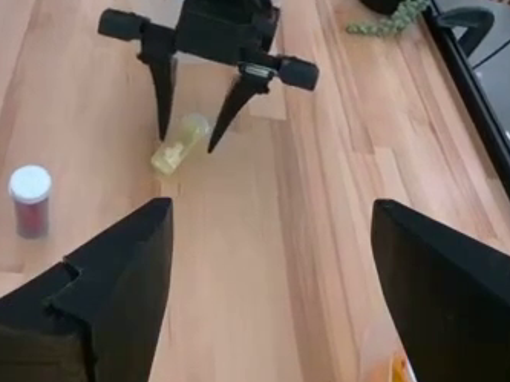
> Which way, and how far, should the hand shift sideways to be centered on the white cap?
5.7 inches to the left
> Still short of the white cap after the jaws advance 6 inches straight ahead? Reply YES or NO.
YES
